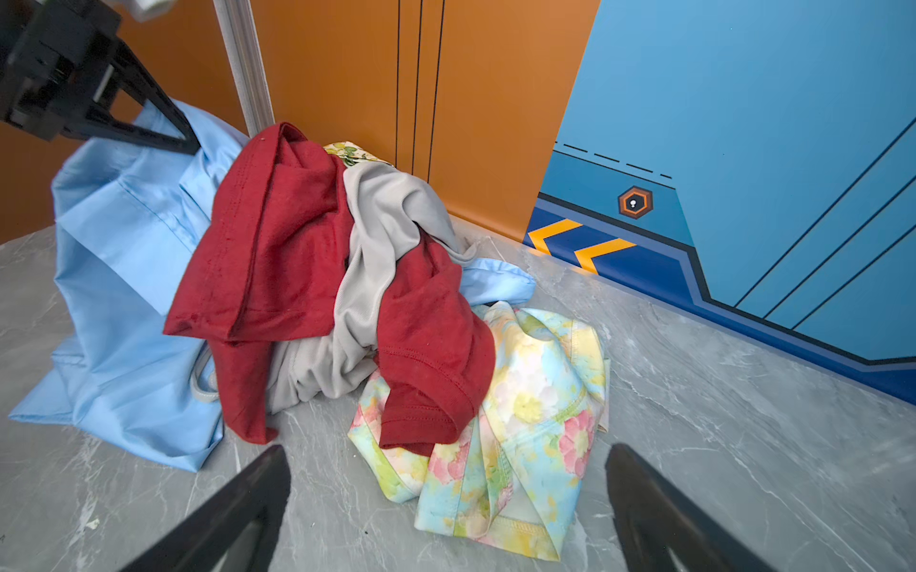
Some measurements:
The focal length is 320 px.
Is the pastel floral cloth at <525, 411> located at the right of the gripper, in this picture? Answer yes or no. Yes.
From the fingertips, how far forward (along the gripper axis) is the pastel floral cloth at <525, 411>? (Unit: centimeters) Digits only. 11.8
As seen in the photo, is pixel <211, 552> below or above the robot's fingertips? Below.
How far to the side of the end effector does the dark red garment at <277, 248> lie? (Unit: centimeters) left 13.1
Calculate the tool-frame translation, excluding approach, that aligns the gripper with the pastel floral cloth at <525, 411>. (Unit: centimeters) right 6.3 and down 11.5
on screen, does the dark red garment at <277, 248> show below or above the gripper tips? Above.
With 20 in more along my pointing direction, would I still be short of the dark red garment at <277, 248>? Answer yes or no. No.
